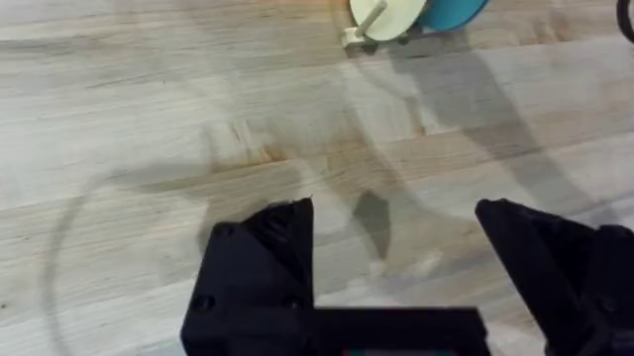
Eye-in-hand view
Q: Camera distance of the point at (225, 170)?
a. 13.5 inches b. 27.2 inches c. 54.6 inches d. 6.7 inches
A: a.
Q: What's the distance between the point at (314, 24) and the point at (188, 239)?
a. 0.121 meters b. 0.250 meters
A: b.
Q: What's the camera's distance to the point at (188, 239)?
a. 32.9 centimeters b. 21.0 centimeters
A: a.
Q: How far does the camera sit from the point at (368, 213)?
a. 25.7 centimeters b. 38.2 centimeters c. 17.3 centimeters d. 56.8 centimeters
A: b.
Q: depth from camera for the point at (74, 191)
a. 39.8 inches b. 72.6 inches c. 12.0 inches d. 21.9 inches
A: c.
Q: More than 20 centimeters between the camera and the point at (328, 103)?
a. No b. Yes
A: b.
